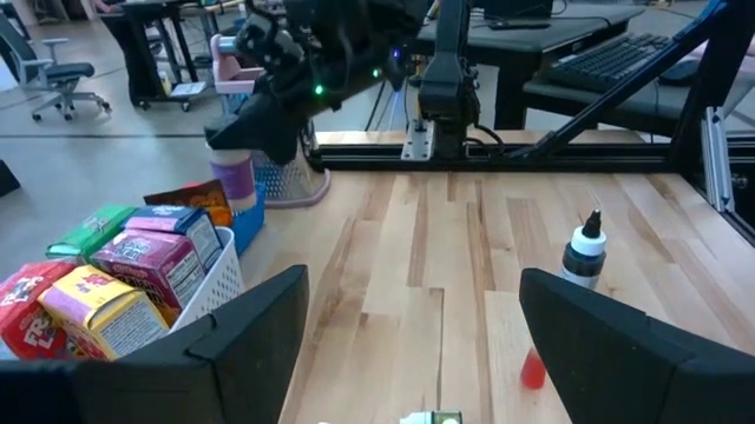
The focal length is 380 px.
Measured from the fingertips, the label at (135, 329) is 26 cm away.
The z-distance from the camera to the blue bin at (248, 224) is 51 cm.
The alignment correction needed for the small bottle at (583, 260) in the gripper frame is 17 cm to the right and 10 cm down.
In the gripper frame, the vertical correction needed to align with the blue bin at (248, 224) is 13 cm down.
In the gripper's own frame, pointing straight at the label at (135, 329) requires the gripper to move down.
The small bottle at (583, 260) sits 30 cm from the gripper's fingertips.
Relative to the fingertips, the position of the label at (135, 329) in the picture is lower.
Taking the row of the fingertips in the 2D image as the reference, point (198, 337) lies below it.
